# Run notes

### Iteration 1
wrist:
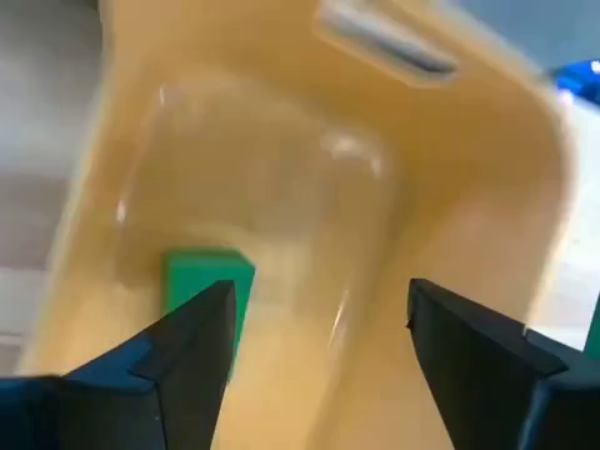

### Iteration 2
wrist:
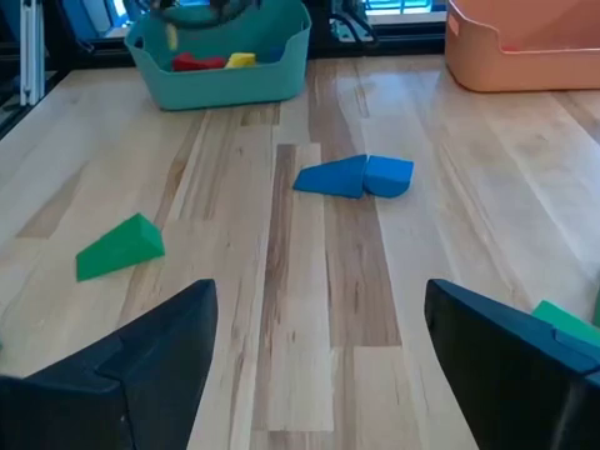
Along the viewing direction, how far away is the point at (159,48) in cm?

49.8 cm.

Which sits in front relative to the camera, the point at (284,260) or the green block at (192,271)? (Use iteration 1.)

The green block at (192,271).

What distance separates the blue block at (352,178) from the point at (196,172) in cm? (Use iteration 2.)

14.9 cm.

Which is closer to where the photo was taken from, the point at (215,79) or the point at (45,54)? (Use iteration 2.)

The point at (215,79).

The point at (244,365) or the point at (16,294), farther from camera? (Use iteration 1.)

The point at (244,365).

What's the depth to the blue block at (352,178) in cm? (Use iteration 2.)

34.3 cm.

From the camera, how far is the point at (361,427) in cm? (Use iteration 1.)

17.2 cm.

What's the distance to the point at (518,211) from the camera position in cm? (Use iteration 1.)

14.4 cm.

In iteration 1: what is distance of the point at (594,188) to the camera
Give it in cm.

26.3 cm.

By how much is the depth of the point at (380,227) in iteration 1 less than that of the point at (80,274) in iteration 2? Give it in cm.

9.8 cm.

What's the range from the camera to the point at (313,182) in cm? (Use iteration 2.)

35.6 cm.

